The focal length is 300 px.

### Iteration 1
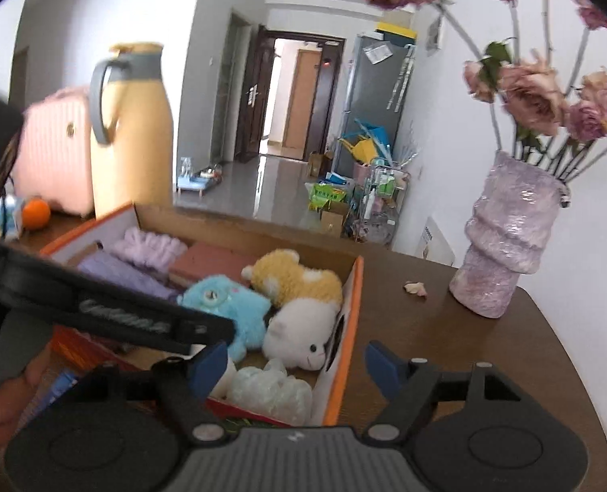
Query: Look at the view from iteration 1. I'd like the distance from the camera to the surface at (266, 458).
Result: 4.8 centimetres

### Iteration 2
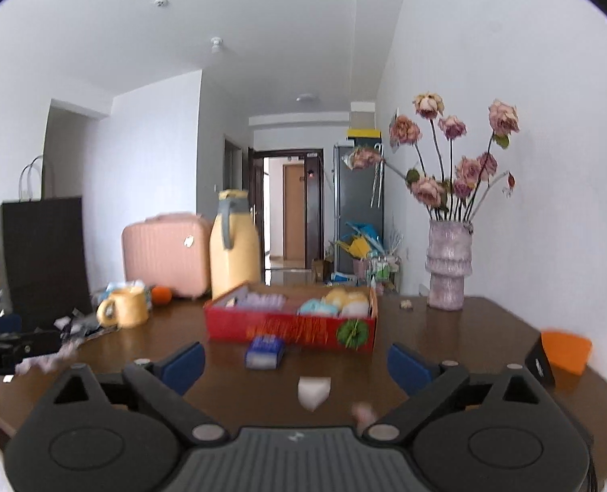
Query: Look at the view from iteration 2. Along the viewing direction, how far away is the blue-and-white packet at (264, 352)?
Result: 45.9 centimetres
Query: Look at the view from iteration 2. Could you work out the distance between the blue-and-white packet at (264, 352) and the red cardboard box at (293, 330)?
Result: 8.0 centimetres
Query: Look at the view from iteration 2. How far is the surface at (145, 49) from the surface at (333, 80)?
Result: 224.0 centimetres
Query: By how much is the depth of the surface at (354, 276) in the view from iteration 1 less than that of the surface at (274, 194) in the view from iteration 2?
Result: 512.3 centimetres
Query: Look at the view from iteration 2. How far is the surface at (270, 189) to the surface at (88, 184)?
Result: 319.7 centimetres
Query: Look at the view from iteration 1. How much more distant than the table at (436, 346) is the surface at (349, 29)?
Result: 324.8 centimetres
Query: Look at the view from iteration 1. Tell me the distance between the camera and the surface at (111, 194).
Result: 37.1 centimetres
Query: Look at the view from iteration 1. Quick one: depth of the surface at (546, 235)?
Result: 31.8 centimetres
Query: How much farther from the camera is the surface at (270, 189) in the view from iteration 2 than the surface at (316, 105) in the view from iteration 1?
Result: 119.8 centimetres
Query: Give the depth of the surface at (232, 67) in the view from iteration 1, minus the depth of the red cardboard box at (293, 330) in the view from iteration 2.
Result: 267.2 centimetres
